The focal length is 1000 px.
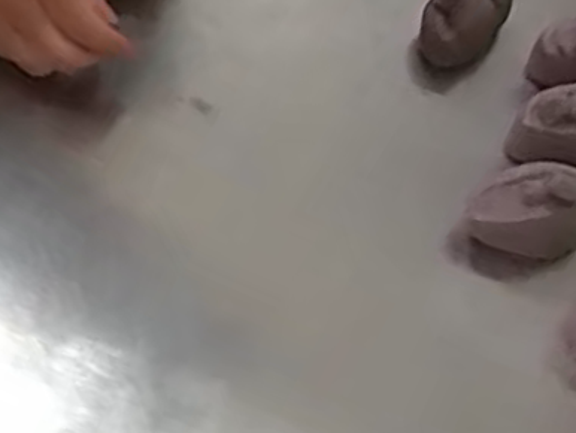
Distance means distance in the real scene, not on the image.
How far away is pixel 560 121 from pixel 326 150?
192 millimetres

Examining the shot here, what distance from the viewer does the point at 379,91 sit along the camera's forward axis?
2.183ft

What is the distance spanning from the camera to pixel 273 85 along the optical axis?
0.705 m

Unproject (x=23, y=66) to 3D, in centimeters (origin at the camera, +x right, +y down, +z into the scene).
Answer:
(-14.8, -8.4, 55.1)

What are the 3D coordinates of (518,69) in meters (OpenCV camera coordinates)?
(0.142, -0.091, 0.630)

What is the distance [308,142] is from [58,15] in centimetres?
24.1

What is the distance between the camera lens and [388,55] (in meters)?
0.646

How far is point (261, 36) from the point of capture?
2.234ft

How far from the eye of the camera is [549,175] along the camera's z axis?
54.0 cm

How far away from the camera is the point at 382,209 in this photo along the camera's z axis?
2.322ft

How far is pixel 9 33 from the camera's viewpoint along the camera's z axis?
0.534m

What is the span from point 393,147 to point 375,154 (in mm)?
16

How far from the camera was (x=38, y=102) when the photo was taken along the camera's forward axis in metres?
0.570

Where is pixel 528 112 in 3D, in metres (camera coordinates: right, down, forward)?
(0.134, -0.058, 0.572)

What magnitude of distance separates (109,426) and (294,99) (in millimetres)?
302

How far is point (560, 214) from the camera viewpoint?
529 millimetres
